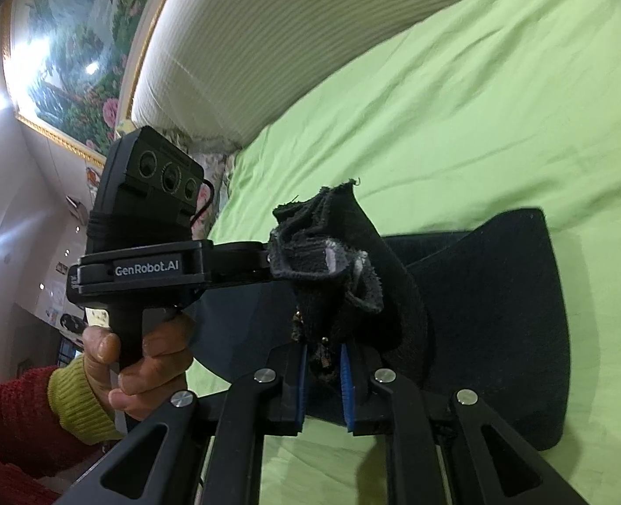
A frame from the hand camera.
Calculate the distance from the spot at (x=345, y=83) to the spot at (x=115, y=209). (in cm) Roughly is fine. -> 33
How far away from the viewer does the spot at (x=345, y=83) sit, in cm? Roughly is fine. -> 32
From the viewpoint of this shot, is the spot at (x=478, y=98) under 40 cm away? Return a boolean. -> true
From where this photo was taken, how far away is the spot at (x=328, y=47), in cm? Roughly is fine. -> 34
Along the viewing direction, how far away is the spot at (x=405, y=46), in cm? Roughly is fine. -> 25
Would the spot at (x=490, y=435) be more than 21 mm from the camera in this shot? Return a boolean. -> true
